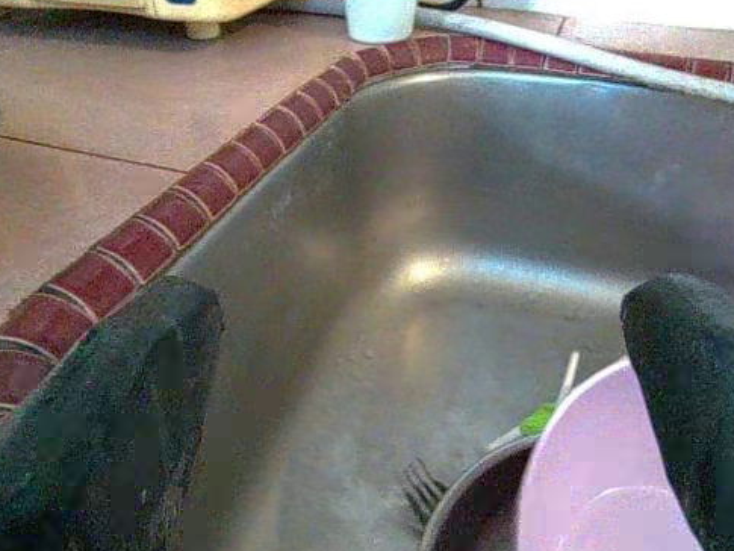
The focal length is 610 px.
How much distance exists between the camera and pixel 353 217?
323 mm

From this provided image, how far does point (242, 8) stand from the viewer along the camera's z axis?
30.7 cm

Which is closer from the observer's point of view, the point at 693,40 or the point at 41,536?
the point at 41,536

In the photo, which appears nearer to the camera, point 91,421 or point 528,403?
point 91,421

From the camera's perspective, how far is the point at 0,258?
0.590 ft

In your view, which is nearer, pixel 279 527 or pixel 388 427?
pixel 279 527

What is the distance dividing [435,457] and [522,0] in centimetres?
29.2

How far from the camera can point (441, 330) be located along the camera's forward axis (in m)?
0.356

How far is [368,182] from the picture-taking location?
327mm

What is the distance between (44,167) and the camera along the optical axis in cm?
22.4

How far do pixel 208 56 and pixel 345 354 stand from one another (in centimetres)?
17.5

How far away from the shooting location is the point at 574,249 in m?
0.364

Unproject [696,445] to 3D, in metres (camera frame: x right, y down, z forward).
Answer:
(0.043, 0.022, 0.078)

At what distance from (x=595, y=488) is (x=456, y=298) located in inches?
6.62

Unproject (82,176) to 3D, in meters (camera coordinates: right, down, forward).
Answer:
(-0.103, -0.036, 0.219)

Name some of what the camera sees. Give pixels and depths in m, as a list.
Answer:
- fork (421, 486): 0.291 m

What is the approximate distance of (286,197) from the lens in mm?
260

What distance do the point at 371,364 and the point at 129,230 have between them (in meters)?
0.173
